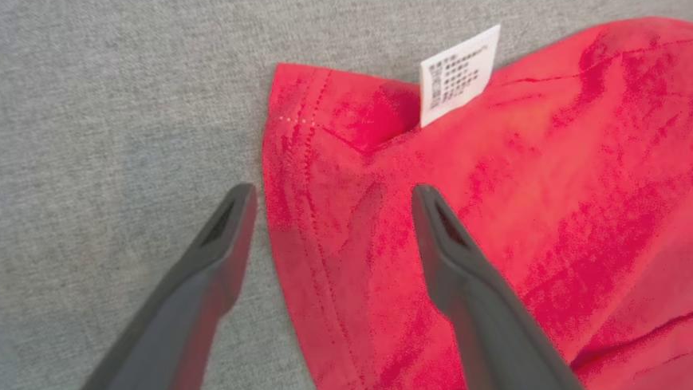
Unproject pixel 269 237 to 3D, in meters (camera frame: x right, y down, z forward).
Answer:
(-0.028, 0.015, 0.138)

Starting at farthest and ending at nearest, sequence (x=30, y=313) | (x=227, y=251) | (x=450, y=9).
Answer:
(x=450, y=9)
(x=30, y=313)
(x=227, y=251)

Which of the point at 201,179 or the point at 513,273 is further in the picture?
the point at 513,273

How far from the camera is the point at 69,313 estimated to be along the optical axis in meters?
0.124

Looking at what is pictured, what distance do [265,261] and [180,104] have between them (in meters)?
0.062

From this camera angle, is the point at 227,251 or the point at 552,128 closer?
the point at 227,251

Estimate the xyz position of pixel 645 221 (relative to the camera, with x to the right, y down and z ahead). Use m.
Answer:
(0.123, 0.011, 0.165)

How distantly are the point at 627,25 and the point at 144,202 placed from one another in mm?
203

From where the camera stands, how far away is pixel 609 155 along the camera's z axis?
16.4cm

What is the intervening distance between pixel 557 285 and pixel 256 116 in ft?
0.454

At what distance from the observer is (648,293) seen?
0.178 meters

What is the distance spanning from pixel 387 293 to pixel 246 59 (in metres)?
0.100

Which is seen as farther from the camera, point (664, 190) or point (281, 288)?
point (664, 190)

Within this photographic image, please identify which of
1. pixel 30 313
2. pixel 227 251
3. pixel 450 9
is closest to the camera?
pixel 227 251

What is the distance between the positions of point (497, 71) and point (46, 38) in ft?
0.526

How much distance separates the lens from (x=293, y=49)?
134mm

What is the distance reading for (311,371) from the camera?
0.483 ft

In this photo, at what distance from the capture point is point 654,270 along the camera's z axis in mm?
175

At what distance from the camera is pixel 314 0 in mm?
134

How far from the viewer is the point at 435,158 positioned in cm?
14.6

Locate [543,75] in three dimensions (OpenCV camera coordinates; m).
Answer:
(0.080, -0.049, 0.159)

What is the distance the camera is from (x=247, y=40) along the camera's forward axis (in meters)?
0.130

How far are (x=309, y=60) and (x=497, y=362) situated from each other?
0.359ft
